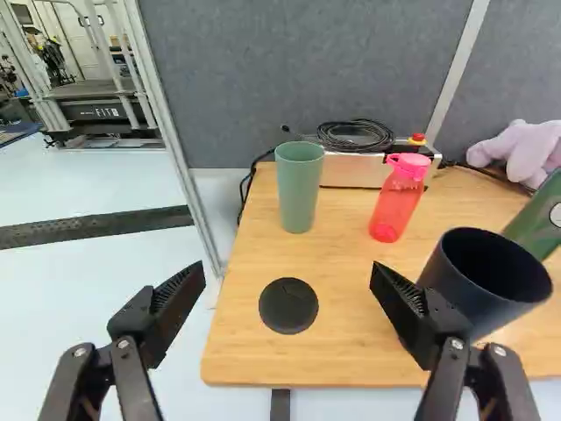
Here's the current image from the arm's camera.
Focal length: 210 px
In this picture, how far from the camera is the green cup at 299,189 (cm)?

~36.3 centimetres

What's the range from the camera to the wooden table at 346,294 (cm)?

~33.6 centimetres

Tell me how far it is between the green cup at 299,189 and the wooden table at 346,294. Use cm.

~19.0 centimetres

